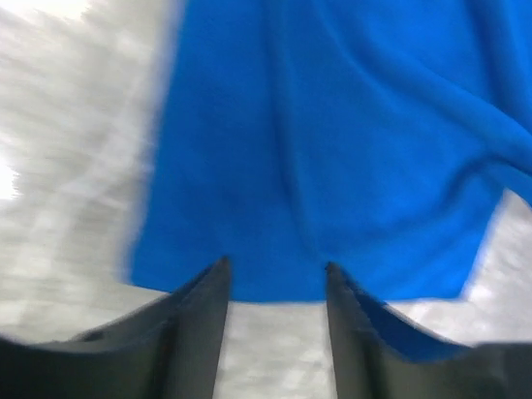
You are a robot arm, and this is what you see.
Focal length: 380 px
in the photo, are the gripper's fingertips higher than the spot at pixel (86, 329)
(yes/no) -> yes
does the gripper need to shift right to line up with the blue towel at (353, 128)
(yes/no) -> yes
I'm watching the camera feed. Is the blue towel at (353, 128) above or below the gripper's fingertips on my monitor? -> above
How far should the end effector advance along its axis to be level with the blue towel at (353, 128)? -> approximately 112 mm
